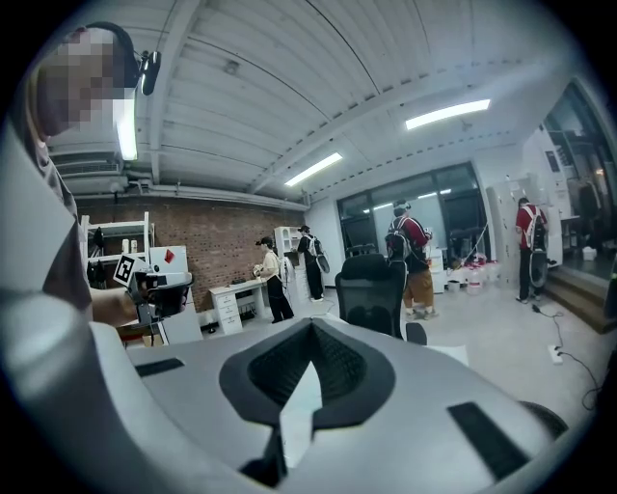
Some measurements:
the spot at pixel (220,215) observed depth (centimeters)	277
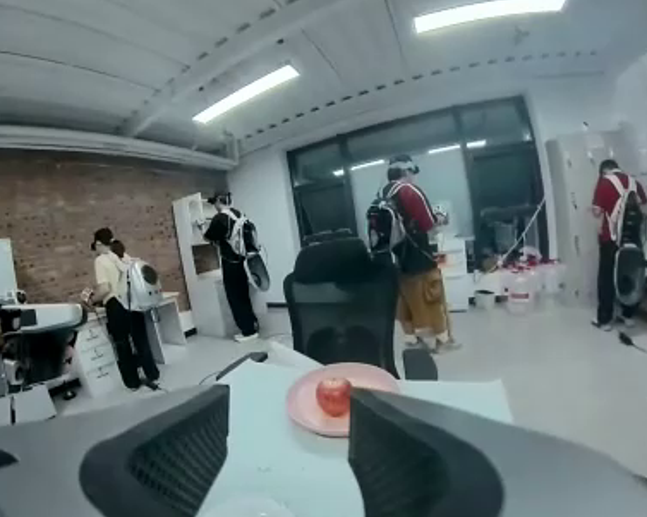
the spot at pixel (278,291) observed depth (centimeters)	423
